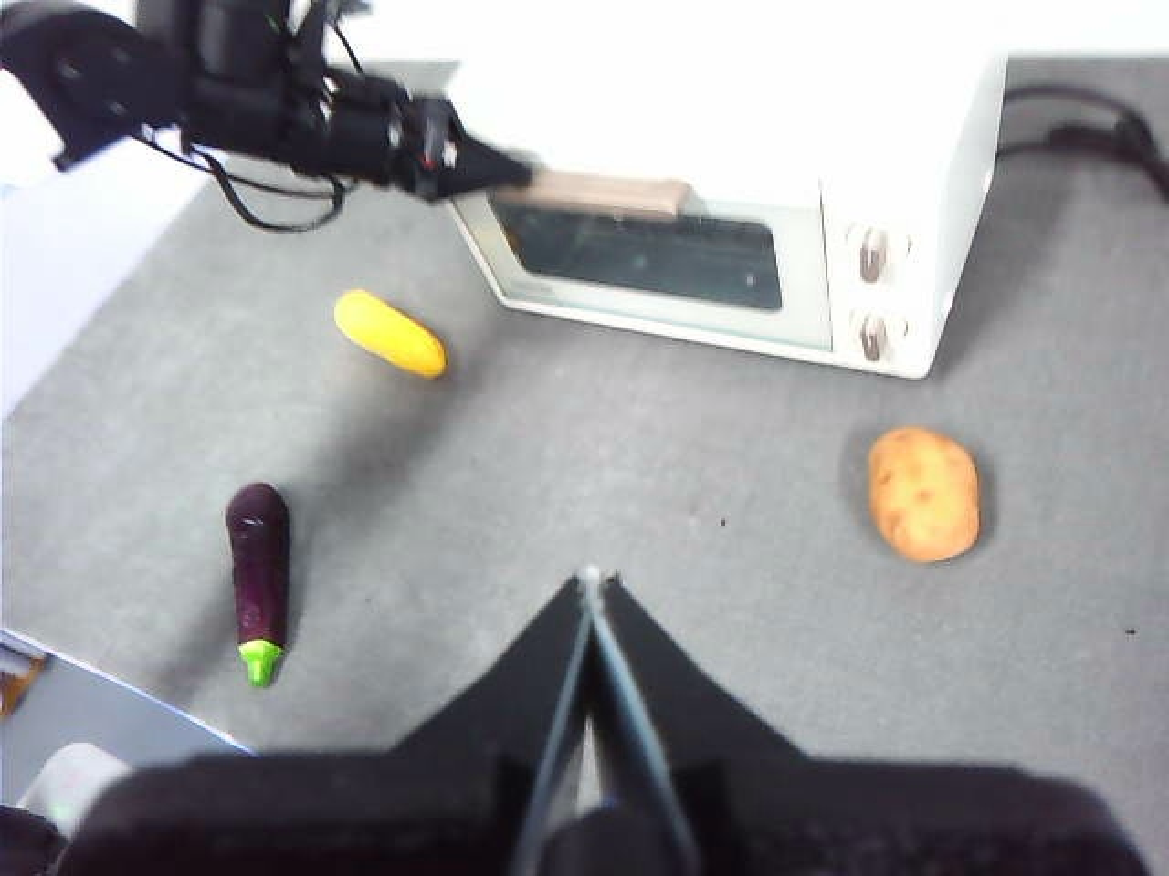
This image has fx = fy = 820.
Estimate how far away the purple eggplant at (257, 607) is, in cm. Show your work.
Physical size: about 15.9 cm
Edges: (257, 484), (257, 685)
Apparent size = 685 - 484 = 201 px
Depth = focal length * physical size / apparent size = 820 * 15.9 / 201 = 64.9 cm
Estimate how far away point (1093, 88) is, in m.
0.712
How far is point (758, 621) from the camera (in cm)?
53.8
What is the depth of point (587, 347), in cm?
70.4
